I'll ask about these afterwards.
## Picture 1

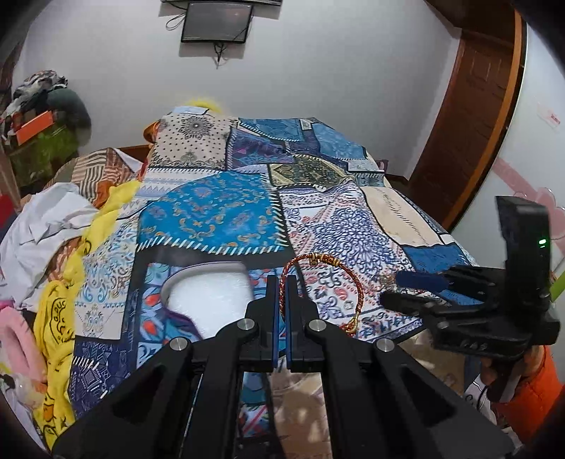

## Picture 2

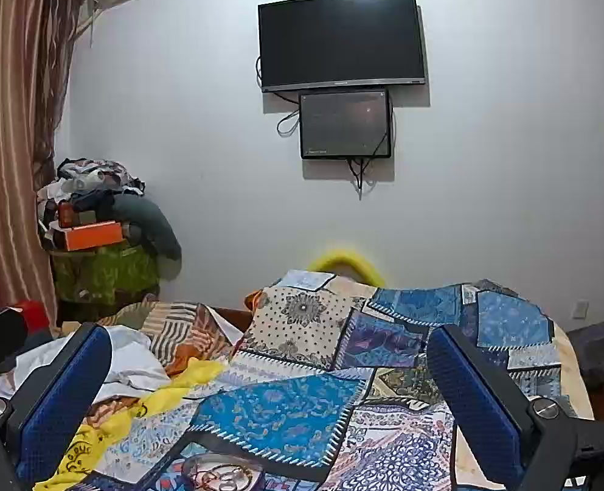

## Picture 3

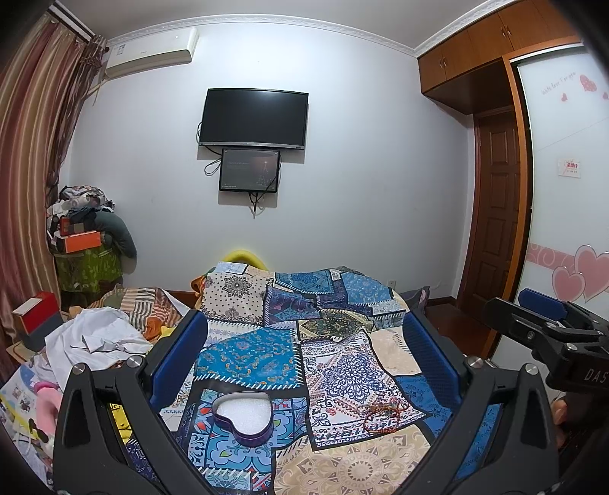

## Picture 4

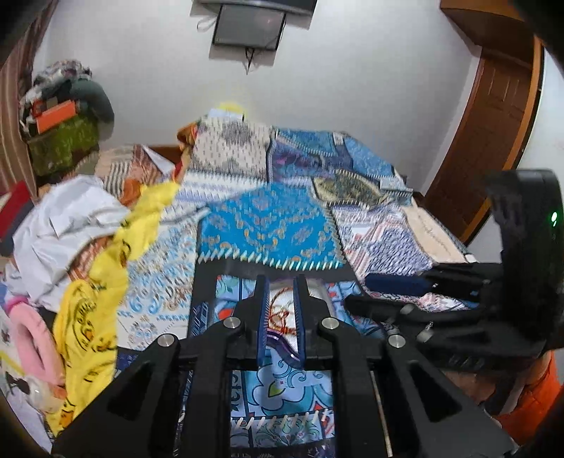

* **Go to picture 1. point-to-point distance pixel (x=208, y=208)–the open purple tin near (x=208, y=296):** 6.6 in
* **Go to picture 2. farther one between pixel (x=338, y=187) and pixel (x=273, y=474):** pixel (x=338, y=187)
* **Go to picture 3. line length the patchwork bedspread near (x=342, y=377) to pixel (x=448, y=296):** 92.7 in
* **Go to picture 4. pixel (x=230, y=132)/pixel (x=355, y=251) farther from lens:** pixel (x=230, y=132)
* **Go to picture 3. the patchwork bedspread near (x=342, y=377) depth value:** 14.6 in
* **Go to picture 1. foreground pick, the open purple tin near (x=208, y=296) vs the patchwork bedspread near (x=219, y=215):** the open purple tin
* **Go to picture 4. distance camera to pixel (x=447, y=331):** 3.1 in
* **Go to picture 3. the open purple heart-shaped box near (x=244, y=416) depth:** 11.2 in
